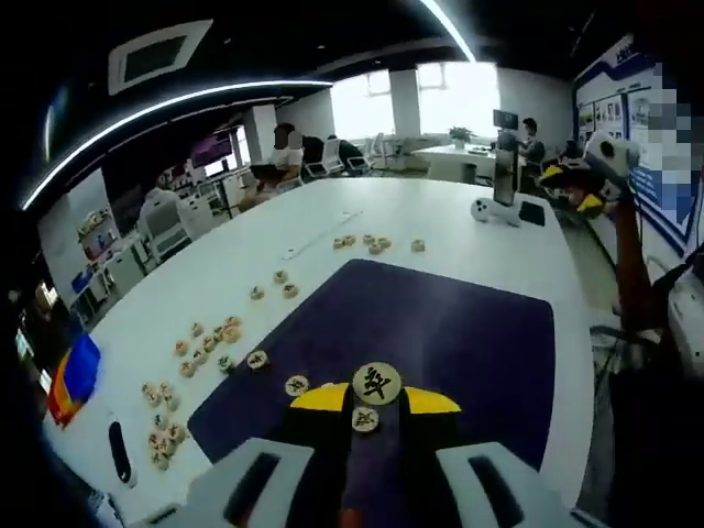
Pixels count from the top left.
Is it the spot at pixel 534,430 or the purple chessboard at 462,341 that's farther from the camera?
the purple chessboard at 462,341

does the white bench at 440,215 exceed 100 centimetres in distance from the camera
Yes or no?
no

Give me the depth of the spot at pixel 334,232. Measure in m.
0.556 metres

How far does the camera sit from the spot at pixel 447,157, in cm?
202.8 centimetres

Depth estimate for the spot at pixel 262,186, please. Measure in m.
2.110 metres

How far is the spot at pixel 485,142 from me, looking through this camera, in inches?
135.4 inches

